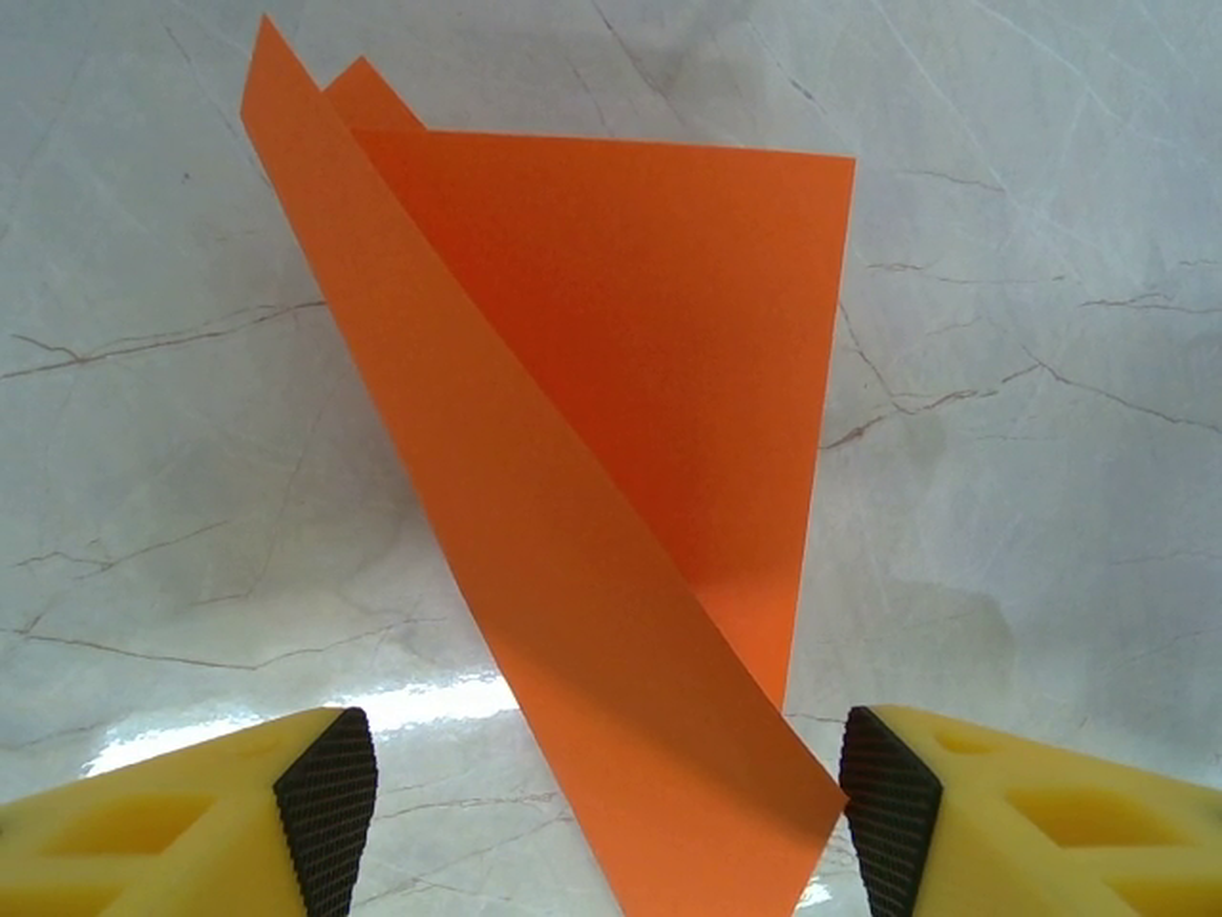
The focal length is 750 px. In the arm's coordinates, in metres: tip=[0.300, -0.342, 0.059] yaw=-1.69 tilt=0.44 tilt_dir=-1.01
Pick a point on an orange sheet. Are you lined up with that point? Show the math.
Orange sheet: pixel (587, 323)
Where the gripper would land: (524, 626)
Offset right in the image ≈ 0.008 m
Offset up in the image ≈ 0.051 m
Image right, in the arm's axes = (cos(yaw), sin(yaw)) = (cos(-1.69), sin(-1.69)) = (-0.119, -0.993)
Image up, in the arm's axes = (-sin(yaw), cos(yaw)) = (0.993, -0.119)
Move = offset right * image right + offset up * image up = 0.008 * (-0.119, -0.993) + 0.051 * (0.993, -0.119) = (0.050, -0.014) m
Target = tip + move = (0.300, -0.342) + (0.050, -0.014) = (0.350, -0.356) m
Length of the move = sqrt(0.050^2 + (-0.014)^2) = 0.052 m
Lined up (within 0.02 m)? 0.052 >= 0.02, so no
